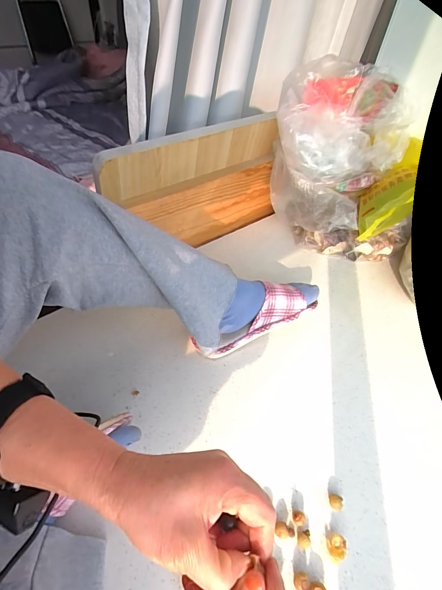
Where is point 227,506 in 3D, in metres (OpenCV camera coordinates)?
(0.004, 0.142, 0.217)

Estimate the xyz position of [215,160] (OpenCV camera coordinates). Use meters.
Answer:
(-0.011, -0.287, 0.687)

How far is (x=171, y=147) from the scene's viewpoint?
0.59 m

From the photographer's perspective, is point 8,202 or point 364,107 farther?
point 364,107

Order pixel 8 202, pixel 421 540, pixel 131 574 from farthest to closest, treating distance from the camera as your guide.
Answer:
pixel 421 540 > pixel 131 574 > pixel 8 202

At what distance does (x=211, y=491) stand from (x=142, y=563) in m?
0.27

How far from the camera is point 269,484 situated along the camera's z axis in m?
0.45

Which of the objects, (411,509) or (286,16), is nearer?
(411,509)

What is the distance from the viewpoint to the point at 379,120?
2.241 ft

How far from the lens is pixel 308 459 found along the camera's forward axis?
18.50 inches

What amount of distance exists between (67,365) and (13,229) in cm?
28.9

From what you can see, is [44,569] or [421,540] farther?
[421,540]

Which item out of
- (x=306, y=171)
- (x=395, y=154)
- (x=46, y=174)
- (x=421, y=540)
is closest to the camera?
(x=46, y=174)

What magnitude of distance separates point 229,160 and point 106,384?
0.52 meters

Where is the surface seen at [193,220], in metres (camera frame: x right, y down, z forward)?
(-0.062, -0.168, 0.723)

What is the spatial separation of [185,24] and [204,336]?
52.5cm

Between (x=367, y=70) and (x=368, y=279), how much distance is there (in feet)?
1.42

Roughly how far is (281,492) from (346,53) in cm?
94.7

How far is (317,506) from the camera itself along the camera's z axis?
1.415ft

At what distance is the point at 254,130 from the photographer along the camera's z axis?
69.5 centimetres

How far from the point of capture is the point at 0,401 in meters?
0.24

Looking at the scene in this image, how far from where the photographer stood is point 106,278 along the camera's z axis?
40.7 cm

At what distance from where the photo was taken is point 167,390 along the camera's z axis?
1.732ft
